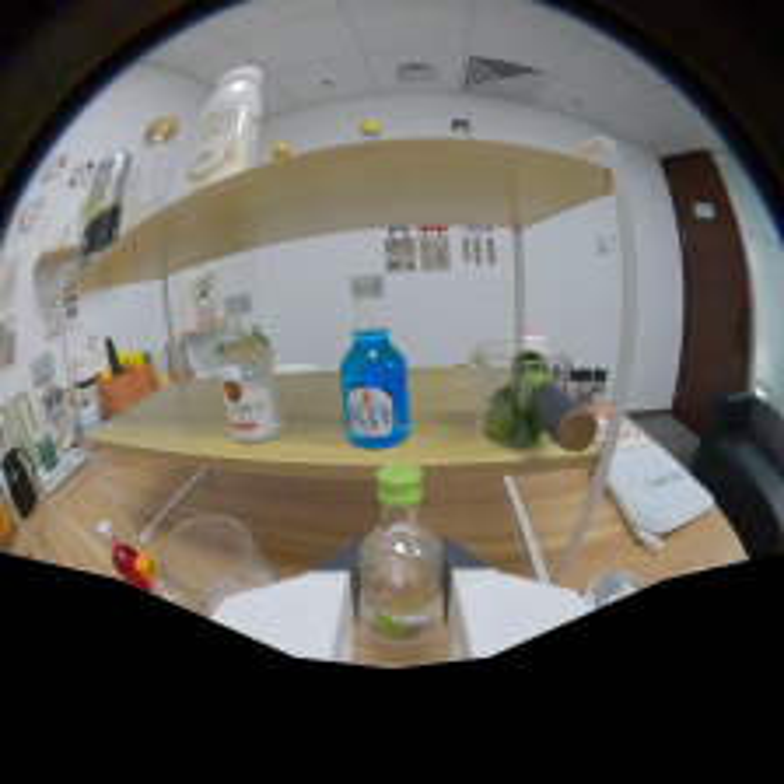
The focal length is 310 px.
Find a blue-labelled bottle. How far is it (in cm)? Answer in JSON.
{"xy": [372, 376], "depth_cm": 16.4}
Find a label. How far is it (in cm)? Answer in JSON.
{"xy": [372, 411], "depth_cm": 16.9}
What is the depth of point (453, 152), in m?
0.106
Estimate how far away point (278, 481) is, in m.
0.412
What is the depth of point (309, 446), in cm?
18.7
